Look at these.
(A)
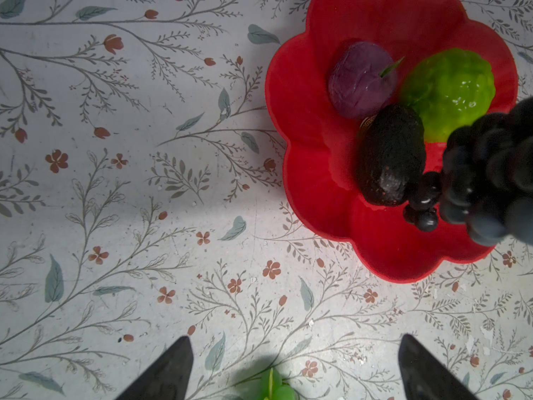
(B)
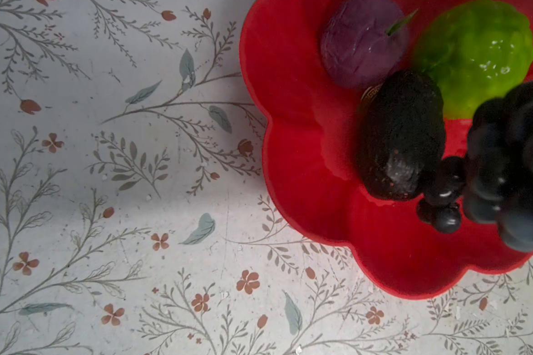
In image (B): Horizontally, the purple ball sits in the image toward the right.
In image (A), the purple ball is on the right.
